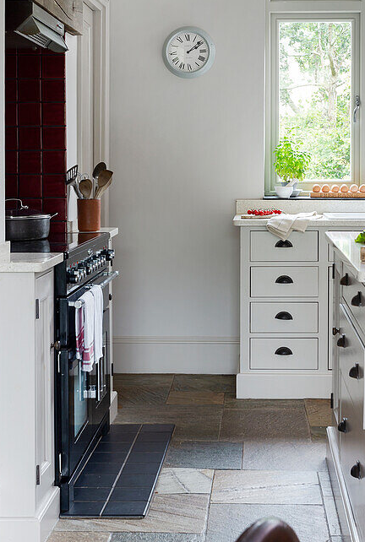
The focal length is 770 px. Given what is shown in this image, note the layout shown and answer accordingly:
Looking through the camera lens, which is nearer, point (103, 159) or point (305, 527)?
point (305, 527)

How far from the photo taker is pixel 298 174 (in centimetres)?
481

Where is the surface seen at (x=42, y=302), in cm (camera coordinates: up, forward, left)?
(-11, 271, 48)

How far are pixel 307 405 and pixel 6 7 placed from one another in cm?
261

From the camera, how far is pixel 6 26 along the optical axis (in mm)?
2939

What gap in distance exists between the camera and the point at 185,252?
493cm

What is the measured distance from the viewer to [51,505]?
2824 mm

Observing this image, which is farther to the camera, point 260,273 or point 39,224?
point 260,273

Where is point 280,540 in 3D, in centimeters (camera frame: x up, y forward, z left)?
(-27, 80, -10)

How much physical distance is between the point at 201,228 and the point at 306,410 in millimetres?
1348

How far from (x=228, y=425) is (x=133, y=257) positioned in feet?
4.62

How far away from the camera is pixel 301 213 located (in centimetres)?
477

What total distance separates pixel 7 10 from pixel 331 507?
226cm

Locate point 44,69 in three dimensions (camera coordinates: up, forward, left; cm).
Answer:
(90, 342, 62)

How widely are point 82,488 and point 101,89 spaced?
2501mm

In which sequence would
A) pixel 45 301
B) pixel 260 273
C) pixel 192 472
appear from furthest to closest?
1. pixel 260 273
2. pixel 192 472
3. pixel 45 301

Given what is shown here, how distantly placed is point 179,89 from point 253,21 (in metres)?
0.63

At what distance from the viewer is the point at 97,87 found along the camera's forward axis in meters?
4.71

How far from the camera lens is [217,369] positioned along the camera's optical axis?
4.99 m

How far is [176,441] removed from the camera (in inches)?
147

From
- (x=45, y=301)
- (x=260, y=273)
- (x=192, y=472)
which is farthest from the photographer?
(x=260, y=273)

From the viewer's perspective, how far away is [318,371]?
14.5 feet

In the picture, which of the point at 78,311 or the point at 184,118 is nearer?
the point at 78,311
